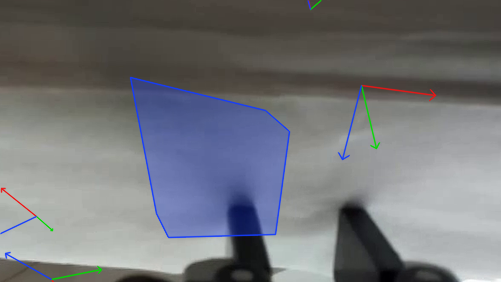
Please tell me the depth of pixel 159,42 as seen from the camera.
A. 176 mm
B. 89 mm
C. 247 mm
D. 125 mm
D.
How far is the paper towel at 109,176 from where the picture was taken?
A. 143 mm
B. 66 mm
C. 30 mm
A.
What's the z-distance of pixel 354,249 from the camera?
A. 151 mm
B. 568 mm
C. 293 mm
A.
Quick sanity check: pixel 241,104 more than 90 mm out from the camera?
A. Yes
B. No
A.
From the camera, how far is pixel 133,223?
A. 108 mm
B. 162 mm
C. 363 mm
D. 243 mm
B.
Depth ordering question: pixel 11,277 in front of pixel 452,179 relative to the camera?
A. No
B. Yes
A.
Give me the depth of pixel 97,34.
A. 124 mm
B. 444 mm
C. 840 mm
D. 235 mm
A.
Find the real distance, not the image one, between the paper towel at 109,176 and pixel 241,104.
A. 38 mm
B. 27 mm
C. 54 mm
A.
